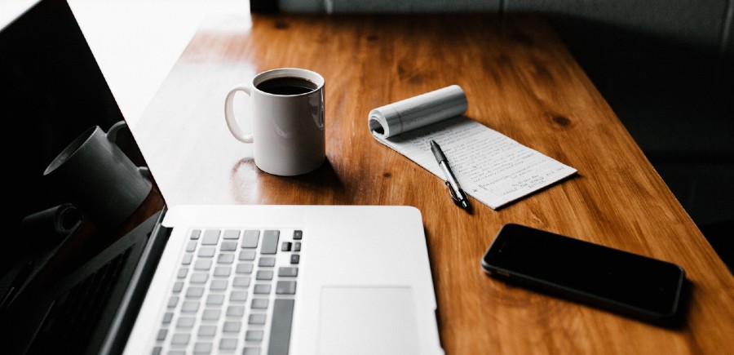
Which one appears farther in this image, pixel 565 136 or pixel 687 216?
pixel 565 136

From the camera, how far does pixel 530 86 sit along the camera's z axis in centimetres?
106

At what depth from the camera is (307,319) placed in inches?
21.5

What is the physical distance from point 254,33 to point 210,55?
0.47 ft

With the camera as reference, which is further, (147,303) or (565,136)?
(565,136)

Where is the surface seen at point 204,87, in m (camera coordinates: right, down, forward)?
(-0.28, -0.15, 1.02)

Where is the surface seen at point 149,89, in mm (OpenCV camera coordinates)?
(-604, -245, 1651)

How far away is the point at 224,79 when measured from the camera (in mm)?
1059

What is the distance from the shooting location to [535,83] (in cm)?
107

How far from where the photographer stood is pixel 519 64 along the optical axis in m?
1.15

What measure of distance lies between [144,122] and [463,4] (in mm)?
833

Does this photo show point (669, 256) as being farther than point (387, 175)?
No

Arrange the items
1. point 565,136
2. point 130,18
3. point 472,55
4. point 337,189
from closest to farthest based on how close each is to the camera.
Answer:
1. point 337,189
2. point 565,136
3. point 472,55
4. point 130,18

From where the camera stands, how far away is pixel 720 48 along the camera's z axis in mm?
1451

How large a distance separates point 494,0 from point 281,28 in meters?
0.51

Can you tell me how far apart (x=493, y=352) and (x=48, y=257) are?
1.28 feet

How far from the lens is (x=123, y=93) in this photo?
5.34 ft

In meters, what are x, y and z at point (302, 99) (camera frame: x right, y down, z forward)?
(-0.08, -0.10, 0.72)

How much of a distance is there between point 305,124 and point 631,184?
16.9 inches

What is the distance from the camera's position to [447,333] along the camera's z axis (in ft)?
1.80

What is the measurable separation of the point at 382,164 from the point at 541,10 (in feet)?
2.70

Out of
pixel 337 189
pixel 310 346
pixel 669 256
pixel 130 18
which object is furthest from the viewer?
pixel 130 18

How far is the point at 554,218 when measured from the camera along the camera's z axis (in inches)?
27.8
